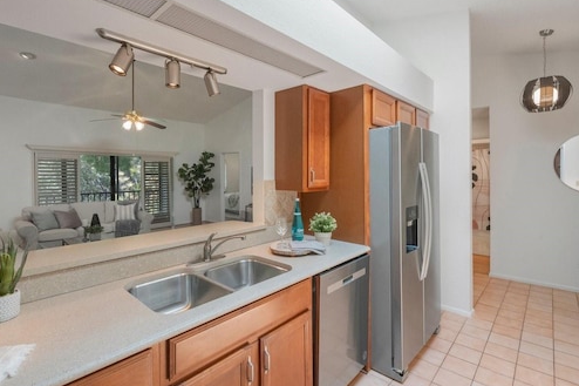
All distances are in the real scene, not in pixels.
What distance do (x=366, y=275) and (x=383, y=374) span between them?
691 mm

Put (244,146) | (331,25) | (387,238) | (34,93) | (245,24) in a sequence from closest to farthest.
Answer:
(245,24), (331,25), (387,238), (34,93), (244,146)

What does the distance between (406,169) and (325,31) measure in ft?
3.42

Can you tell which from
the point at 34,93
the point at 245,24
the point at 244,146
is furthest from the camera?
the point at 244,146

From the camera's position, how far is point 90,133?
5995 millimetres

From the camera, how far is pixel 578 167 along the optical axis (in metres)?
3.54

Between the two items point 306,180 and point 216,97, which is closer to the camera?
point 306,180

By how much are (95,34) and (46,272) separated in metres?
1.08

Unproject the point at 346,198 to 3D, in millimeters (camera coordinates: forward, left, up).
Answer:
(2230, -416, -36)

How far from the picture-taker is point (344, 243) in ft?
7.26

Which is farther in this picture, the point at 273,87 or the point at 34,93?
the point at 34,93

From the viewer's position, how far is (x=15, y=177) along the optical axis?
521 cm

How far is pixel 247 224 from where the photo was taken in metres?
2.35

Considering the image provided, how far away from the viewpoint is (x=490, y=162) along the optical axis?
4.06 m

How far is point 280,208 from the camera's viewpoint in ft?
7.89

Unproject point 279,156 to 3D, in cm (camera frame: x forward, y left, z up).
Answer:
(228, 8, 29)

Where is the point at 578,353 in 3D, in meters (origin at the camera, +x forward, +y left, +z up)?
(2.41, -2.18, -1.20)

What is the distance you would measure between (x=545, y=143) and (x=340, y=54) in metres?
3.49

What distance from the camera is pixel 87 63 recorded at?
14.0 ft

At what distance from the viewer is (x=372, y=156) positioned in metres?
2.10

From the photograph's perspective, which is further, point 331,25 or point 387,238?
point 387,238

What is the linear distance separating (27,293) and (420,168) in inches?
91.9

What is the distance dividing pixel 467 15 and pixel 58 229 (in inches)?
266
